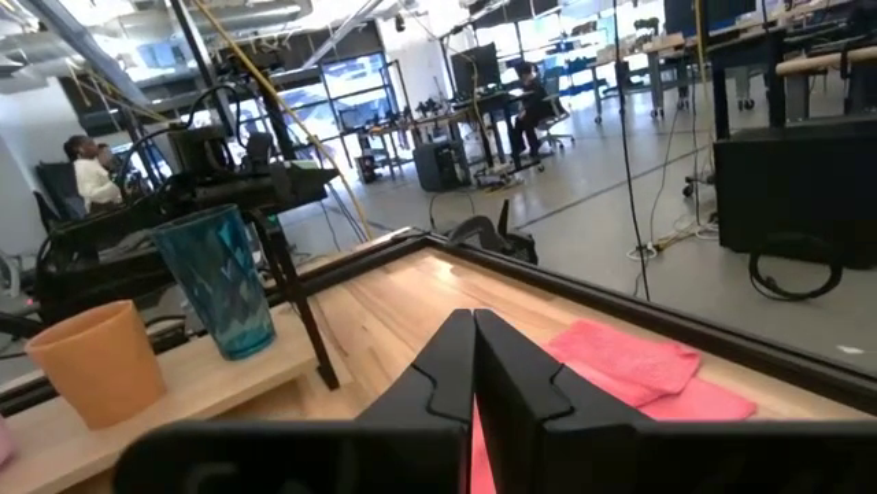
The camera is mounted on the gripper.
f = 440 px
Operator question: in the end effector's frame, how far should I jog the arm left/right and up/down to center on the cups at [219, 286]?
23.4cm to the left, 13.9cm down.

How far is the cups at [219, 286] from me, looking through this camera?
About 45.7cm.

